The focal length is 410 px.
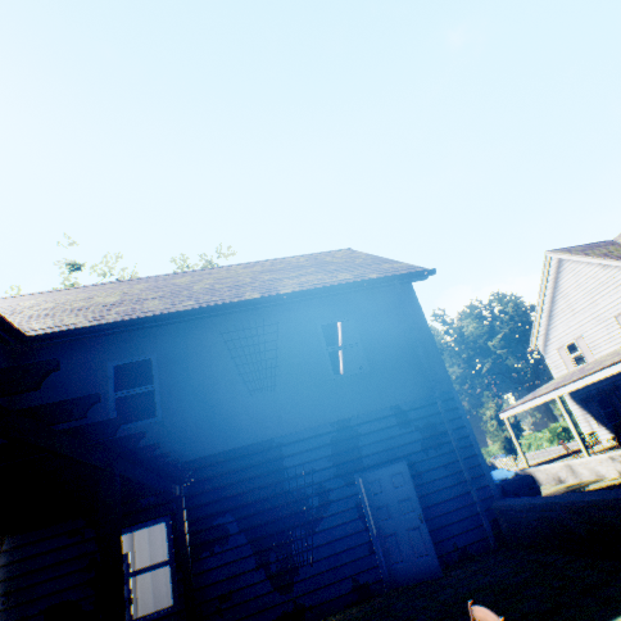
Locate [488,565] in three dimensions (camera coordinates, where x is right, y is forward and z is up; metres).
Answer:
(3.48, 8.04, -4.92)

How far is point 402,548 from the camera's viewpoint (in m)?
8.76

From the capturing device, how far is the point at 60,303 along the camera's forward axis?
13313 millimetres

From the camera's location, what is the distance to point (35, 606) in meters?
8.03

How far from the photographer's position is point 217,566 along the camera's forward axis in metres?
8.53

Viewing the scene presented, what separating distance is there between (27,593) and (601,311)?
1024 inches

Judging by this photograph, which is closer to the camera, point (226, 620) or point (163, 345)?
point (226, 620)

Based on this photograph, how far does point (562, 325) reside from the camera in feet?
81.5

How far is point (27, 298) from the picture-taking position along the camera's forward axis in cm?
1504

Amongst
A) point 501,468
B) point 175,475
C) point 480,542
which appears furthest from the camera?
point 501,468

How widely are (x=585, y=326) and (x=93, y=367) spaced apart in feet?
82.2

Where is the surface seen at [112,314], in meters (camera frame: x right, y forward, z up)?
(-4.97, 10.86, -0.09)

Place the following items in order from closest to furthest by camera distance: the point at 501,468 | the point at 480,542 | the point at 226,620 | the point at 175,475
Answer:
the point at 175,475 → the point at 226,620 → the point at 480,542 → the point at 501,468

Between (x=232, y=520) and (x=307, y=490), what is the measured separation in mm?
1614

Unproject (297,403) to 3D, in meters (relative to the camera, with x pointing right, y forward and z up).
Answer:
(-0.28, 10.06, -2.21)

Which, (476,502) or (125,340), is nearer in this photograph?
(476,502)

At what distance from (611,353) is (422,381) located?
16.8 meters

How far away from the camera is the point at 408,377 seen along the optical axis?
1065 cm

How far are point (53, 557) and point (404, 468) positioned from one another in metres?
6.97

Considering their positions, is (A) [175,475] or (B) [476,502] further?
(B) [476,502]

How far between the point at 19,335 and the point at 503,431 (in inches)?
1521

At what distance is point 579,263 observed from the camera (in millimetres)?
22724

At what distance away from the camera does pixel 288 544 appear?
880cm
